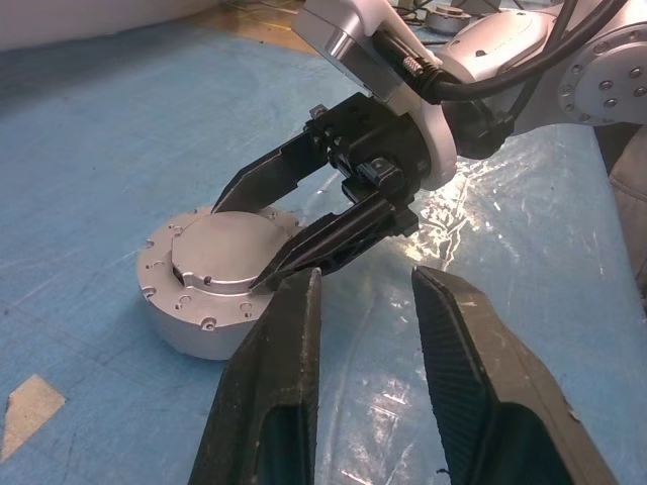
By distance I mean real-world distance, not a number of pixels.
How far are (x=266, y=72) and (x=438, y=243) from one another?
0.392m

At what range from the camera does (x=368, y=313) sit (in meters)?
0.249

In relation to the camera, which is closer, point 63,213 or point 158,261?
point 158,261

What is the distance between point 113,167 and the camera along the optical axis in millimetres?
337

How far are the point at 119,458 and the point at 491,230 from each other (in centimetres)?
28.9

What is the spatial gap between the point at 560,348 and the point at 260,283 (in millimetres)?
187

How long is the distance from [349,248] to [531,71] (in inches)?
3.89

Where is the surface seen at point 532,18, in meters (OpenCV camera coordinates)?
(0.106, -0.116, 0.199)

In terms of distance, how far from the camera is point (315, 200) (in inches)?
12.74

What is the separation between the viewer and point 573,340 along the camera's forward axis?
9.70 inches

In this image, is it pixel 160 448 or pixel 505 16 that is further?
pixel 505 16

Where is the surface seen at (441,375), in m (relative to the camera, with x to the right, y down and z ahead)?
(0.023, 0.025, 0.077)

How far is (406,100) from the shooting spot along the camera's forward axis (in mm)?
179

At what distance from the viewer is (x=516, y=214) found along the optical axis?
0.343m

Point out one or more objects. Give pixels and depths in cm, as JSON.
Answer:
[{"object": "motor housing", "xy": [177, 314], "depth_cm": 18.0}]

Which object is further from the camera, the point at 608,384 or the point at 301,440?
the point at 608,384

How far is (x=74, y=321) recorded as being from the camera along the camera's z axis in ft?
0.715

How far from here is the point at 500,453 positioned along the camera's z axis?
6.2cm
